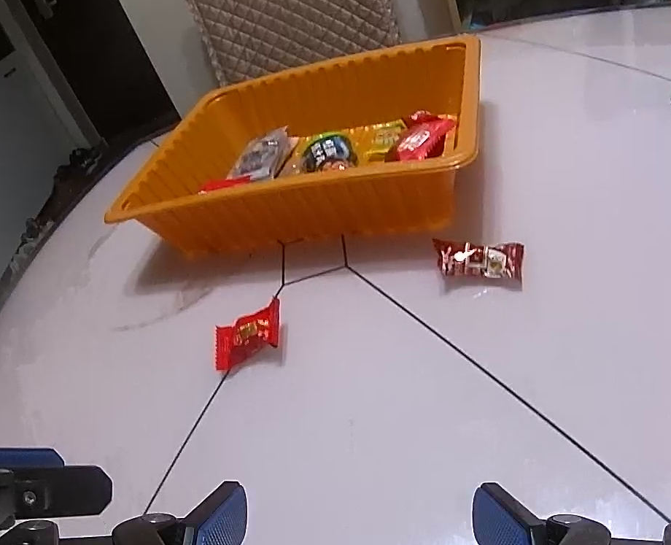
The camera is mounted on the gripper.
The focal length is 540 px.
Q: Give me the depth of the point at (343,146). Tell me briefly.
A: I'd say 44.3 centimetres.
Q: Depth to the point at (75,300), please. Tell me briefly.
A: Somewhere near 46.2 centimetres.
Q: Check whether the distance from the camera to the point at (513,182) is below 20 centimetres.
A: no
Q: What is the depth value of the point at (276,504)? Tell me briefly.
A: The camera is 25.0 centimetres from the point at (276,504).
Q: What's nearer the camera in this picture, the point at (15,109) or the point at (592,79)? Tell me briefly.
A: The closer one is the point at (592,79).
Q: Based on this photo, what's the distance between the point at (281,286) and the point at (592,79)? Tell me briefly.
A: Around 35.6 centimetres.
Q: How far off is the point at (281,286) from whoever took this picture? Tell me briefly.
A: About 37.0 centimetres from the camera.
